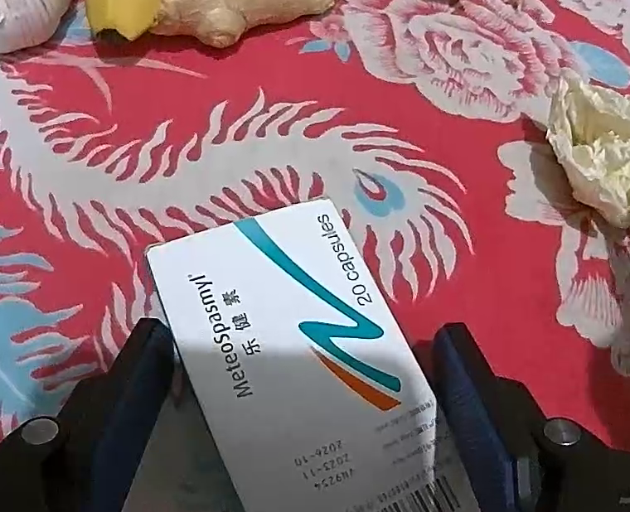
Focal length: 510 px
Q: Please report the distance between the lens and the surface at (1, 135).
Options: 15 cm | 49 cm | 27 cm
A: 15 cm
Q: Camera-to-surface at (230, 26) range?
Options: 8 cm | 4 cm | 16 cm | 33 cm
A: 16 cm
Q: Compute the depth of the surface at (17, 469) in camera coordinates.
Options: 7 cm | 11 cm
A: 7 cm
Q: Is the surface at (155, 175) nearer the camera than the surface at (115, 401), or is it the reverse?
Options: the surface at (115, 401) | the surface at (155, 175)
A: the surface at (115, 401)
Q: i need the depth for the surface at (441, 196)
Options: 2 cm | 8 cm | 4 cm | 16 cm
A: 16 cm
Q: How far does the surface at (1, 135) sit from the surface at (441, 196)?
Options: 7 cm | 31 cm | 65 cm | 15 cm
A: 15 cm
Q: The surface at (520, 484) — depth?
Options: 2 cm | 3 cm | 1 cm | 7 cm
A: 7 cm
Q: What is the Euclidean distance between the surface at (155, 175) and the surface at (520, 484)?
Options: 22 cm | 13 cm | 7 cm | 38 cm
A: 13 cm
